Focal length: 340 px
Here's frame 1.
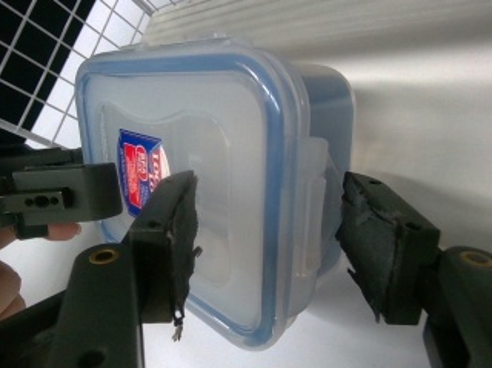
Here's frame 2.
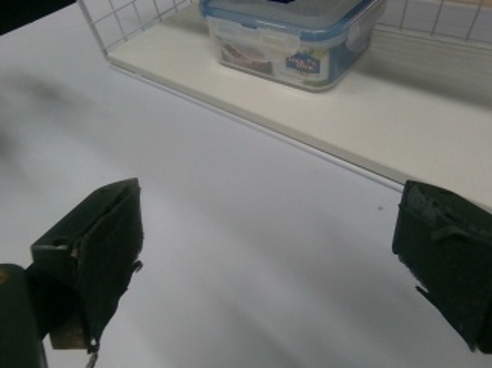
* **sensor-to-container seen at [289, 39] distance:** 218mm
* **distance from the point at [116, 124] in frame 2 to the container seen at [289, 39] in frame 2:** 158mm
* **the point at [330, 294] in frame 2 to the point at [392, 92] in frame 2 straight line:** 153mm
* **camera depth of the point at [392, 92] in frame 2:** 238mm
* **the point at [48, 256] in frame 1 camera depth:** 294mm
